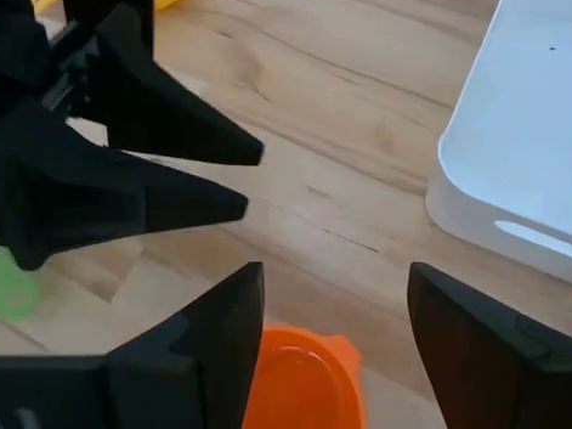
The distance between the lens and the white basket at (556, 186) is 25.4 centimeters.
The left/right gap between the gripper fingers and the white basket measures 15.5 centimeters to the right.
